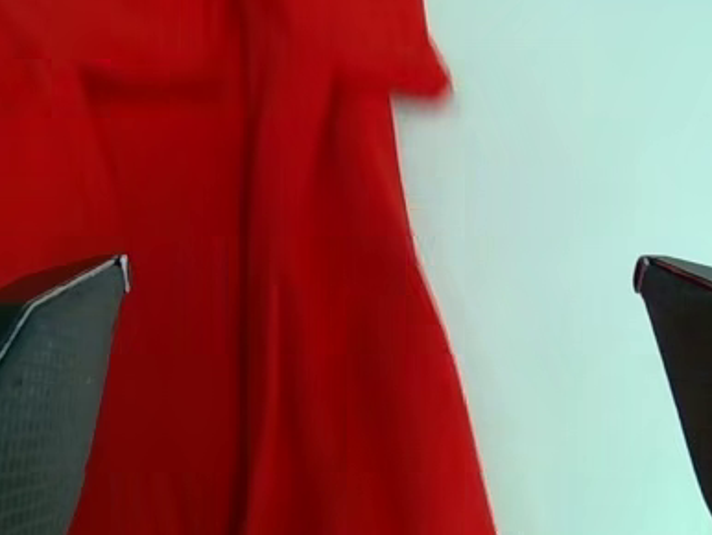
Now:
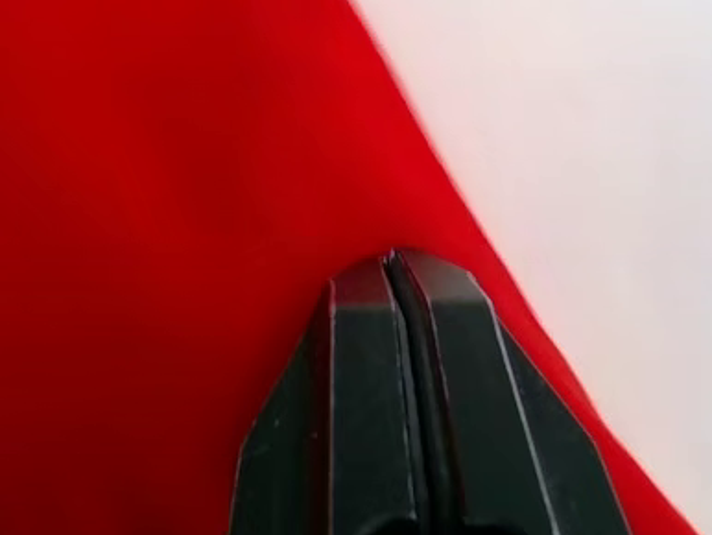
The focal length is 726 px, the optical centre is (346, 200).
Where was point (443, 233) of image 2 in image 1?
[385, 194]
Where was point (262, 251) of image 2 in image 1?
[302, 169]
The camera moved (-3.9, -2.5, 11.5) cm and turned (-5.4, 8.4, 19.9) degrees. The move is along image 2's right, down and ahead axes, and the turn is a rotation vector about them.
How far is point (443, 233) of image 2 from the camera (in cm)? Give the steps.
In image 1: (385, 194)
Lens distortion: small
With the camera's turn undone = (385, 194) rotated by (5.4, -8.4, -19.9) degrees = (264, 132)
Disparity in x = 264 - 443 = -179 px
Pixels from centre = 264 - 346 = -82 px
Depth = (focal length · move right - pixels from centre · move ahead) / disparity = (726 · (-3.9) - (-82) · 11.5) / (-179) = (-2831.4 - (-943)) / (-179) = -1888.4 / (-179) = 10.5 cm
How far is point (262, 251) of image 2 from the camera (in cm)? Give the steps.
In image 1: (302, 169)
Lens distortion: small
With the camera's turn undone = (302, 169) rotated by (5.4, -8.4, -19.9) degrees = (175, 136)
Disparity in y = 136 - 251 = -115 px
Pixels from centre = 136 - 200 = -64 px
Depth = (focal length · move down - pixels from centre · move ahead) / disparity = (726 · (-2.5) - (-64) · 11.5) / (-115) = (-1815 - (-736)) / (-115) = -1079 / (-115) = 9.4 cm
